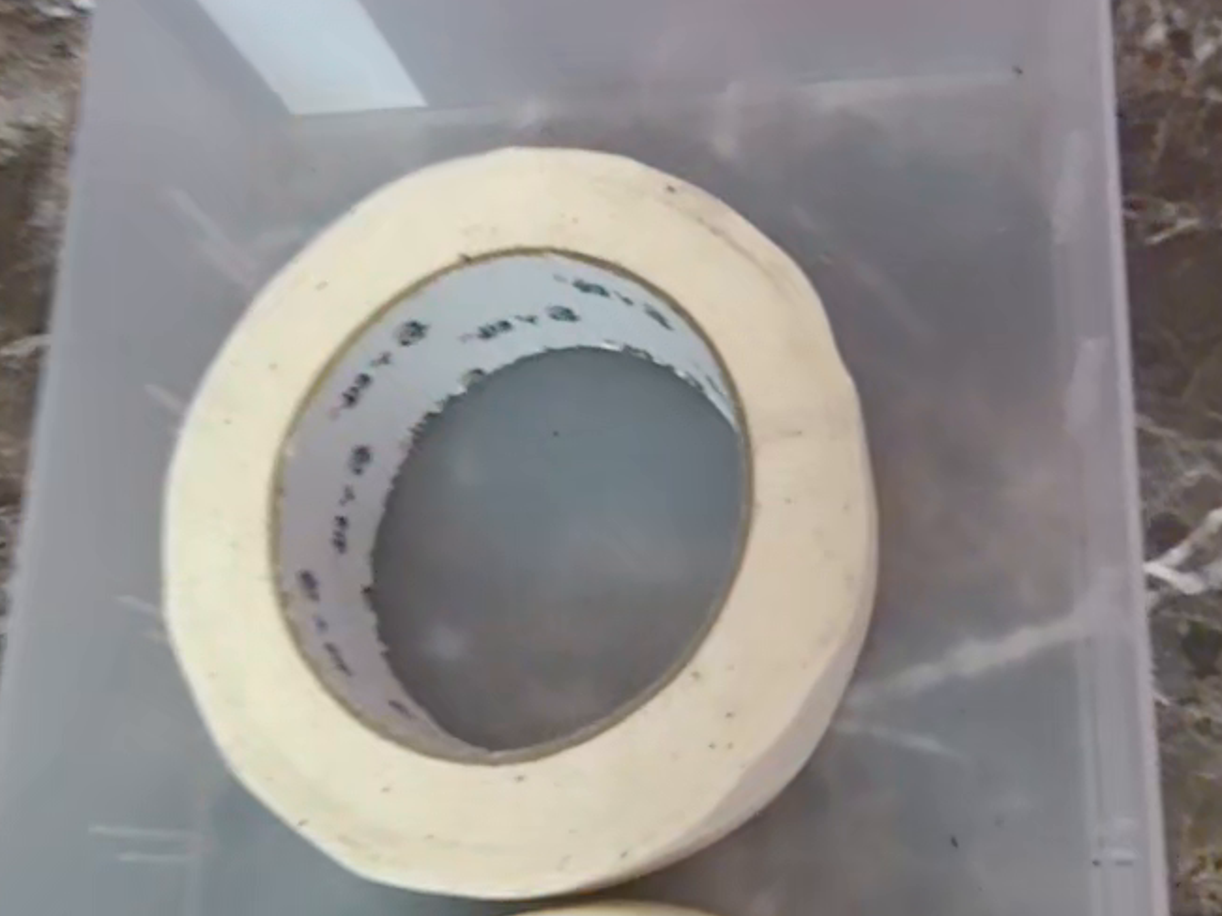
Q1. Looking at the roll at pixel (530,250), how wide is it? I need it in inches. Digits only.
A1. 4.6

Q2. Give the depth of the roll at pixel (530,250) relative to the camera. I need it in inches. Digits only.
A2. 8.5

